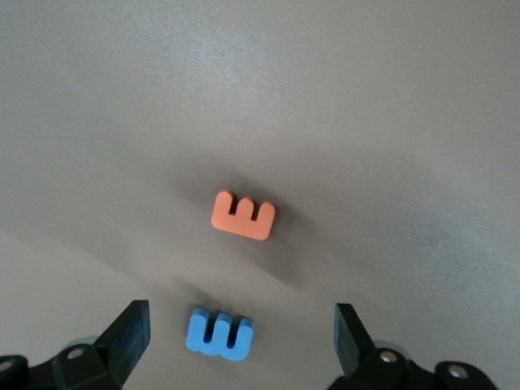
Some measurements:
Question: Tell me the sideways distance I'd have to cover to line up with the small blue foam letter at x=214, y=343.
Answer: 0.018 m left

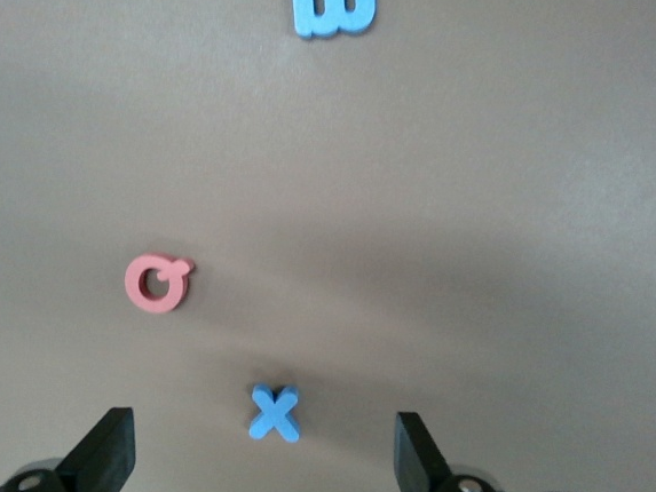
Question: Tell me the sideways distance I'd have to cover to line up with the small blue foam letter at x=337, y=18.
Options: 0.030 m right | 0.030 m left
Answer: 0.030 m right

